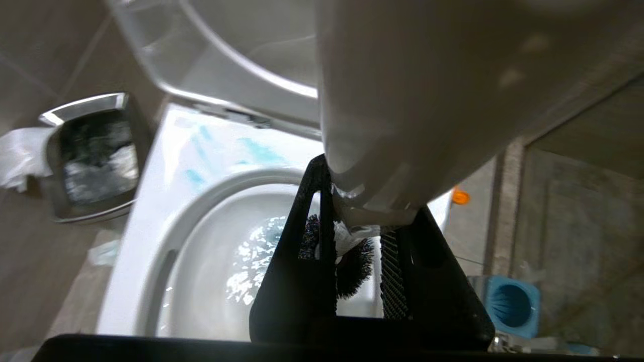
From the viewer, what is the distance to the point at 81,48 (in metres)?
0.614

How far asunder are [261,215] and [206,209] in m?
0.103

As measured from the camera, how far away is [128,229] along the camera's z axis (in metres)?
0.407

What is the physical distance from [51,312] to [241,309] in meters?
0.546

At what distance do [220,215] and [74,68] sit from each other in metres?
0.439

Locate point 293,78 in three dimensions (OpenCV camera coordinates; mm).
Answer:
(-31, -109, 333)

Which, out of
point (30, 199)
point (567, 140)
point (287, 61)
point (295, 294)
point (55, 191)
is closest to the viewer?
point (295, 294)

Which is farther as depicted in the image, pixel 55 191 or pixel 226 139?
pixel 55 191

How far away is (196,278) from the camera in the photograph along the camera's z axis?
49.0cm

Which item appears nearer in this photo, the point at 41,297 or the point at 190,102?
the point at 190,102

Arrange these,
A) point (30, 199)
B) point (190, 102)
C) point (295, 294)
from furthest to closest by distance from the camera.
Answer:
point (30, 199), point (190, 102), point (295, 294)

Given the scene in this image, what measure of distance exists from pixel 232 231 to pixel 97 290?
1.662 feet

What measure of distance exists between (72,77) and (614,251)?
1303 millimetres

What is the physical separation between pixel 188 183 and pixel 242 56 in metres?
0.189

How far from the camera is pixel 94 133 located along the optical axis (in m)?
0.622

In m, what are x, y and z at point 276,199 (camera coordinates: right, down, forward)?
(-0.071, 0.024, 0.507)

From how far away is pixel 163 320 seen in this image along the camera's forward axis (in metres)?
0.429

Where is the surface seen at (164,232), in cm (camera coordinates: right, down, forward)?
(-19.9, 6.1, 40.7)

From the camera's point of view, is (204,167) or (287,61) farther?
(204,167)

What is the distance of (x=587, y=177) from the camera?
869 millimetres

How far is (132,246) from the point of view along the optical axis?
1.315 ft

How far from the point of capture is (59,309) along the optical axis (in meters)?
0.761

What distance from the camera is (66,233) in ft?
2.344
